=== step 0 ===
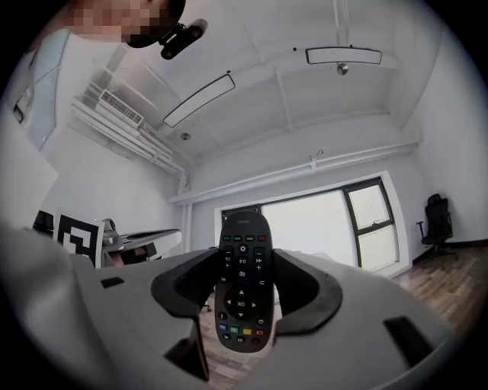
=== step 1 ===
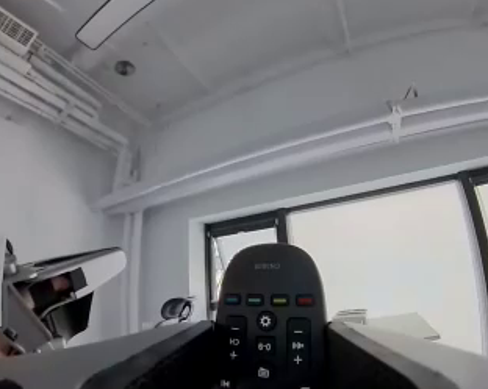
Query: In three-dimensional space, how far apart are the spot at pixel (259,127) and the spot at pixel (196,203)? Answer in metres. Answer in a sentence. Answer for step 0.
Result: The estimated distance from the spot at pixel (196,203) to the spot at pixel (259,127) is 2.32 meters.
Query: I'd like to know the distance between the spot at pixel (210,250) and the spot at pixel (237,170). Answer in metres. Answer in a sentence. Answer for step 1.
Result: The actual distance between the spot at pixel (210,250) and the spot at pixel (237,170) is close to 1.10 meters.
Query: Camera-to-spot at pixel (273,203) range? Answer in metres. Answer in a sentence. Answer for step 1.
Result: The camera sees the spot at pixel (273,203) at a depth of 2.09 meters.
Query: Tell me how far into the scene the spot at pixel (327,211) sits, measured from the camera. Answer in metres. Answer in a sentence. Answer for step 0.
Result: The spot at pixel (327,211) has a depth from the camera of 1.84 meters.
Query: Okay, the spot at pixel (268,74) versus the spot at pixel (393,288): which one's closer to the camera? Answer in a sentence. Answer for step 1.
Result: Comparing the spot at pixel (268,74) with the spot at pixel (393,288), the nearer to the camera is the spot at pixel (393,288).
